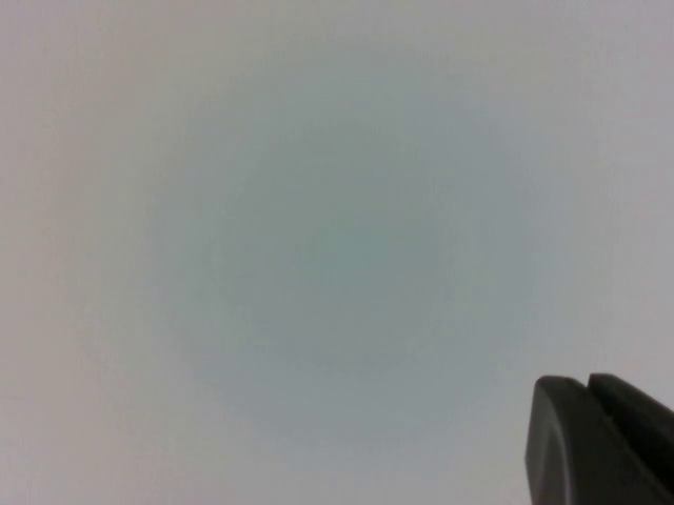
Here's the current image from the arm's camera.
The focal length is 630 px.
The surface at (146, 346) is at a depth of 12.9 in.
In this image, the depth of the surface at (185, 344) is roughly 12.9 in.
The surface at (598, 457) has a depth from the camera of 3.2 in.
In camera coordinates, the surface at (272, 411) has a depth of 12.8 in.
From the viewpoint of this photo, the surface at (479, 86) is 12.8 in away.
The direct distance between the surface at (114, 188) and the surface at (598, 457) works out to 11.6 in.
Along the camera's viewing axis, the surface at (536, 239) is 12.9 in out.
